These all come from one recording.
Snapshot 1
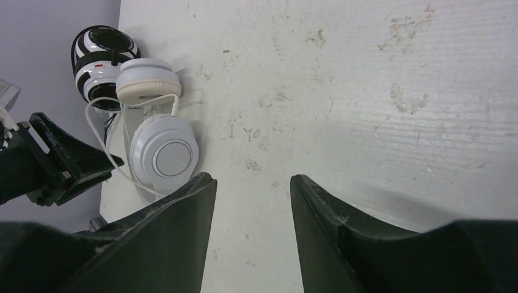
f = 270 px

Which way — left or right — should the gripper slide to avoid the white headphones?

right

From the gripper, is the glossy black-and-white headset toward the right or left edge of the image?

left

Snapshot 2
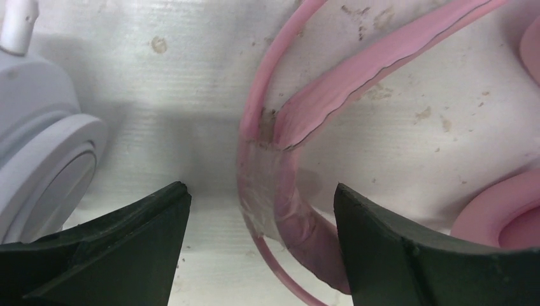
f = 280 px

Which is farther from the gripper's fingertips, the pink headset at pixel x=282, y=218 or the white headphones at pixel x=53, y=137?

the white headphones

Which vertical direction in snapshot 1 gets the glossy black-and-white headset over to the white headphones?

down

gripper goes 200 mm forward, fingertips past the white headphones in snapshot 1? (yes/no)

yes

